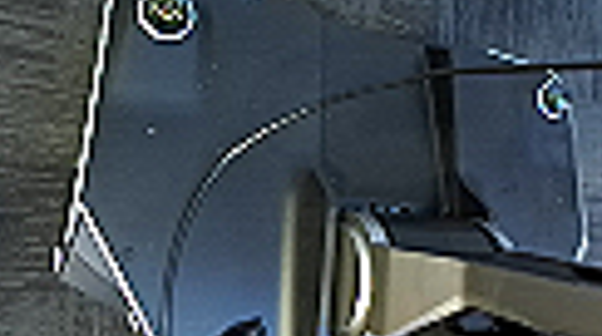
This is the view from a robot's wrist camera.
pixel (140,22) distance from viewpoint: 42.4 cm
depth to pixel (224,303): 41.3 cm
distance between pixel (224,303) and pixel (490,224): 28.7 cm
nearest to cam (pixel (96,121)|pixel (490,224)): pixel (96,121)
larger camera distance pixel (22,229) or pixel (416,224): pixel (22,229)
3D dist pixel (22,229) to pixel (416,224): 52.9 cm
